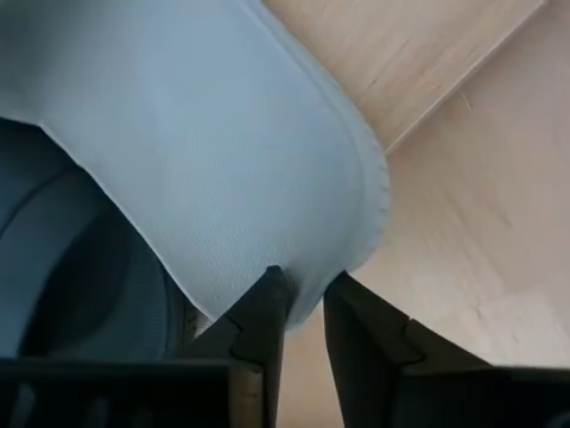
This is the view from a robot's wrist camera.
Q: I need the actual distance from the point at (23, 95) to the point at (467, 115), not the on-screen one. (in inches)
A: It's about 7.6 inches.
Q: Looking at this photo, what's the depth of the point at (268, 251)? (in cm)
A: 13.4 centimeters or so.
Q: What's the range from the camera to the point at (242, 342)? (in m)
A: About 0.063 meters.
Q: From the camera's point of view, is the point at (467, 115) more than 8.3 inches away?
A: No.
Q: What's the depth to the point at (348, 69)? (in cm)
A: It's 13.9 centimeters away.
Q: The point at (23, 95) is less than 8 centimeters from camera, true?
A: No.
